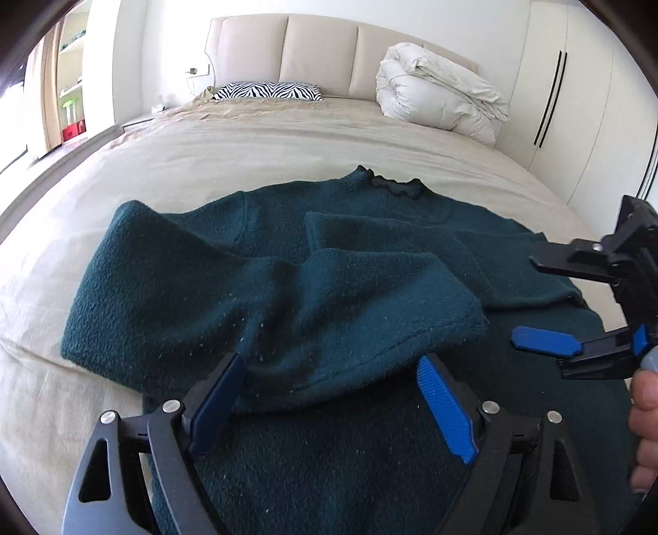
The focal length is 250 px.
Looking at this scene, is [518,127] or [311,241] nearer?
[311,241]

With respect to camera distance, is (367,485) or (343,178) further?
(343,178)

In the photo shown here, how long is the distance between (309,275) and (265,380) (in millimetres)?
75

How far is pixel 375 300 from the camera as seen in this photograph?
0.503 ft

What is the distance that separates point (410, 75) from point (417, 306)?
1264 millimetres

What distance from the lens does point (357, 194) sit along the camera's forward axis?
0.284 metres

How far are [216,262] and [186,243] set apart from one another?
0.093 ft

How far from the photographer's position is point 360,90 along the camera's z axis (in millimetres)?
1312

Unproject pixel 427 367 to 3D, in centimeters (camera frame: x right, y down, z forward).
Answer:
(4.4, 3.7, 10.3)

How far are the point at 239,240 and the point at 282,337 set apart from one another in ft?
0.343

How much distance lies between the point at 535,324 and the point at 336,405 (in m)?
0.204

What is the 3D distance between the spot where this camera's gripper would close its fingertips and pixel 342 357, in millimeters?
9

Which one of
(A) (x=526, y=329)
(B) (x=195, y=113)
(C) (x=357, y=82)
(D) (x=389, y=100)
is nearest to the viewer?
(A) (x=526, y=329)

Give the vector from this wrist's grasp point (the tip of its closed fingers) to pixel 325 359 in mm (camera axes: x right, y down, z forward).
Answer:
(-2, 6, 3)

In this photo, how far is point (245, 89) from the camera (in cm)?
108.4

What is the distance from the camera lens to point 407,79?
0.851 meters

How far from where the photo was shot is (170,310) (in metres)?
0.129

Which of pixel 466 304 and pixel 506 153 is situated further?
pixel 506 153

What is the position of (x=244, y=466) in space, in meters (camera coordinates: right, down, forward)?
(-0.041, 0.088, 0.094)

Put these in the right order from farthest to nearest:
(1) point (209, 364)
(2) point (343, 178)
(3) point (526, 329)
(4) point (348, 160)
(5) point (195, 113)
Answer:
(5) point (195, 113), (4) point (348, 160), (2) point (343, 178), (3) point (526, 329), (1) point (209, 364)

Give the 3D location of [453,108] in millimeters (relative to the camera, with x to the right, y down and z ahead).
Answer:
(587, -827, 866)

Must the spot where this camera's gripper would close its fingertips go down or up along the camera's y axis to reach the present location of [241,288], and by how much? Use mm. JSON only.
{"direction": "up", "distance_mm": 32}

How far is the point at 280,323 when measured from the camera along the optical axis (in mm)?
144

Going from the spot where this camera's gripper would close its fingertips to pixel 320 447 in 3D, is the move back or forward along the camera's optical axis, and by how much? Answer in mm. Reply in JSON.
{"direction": "back", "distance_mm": 23}

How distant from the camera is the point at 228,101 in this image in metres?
0.962

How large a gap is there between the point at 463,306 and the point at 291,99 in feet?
4.588

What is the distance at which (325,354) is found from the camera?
5.31 inches
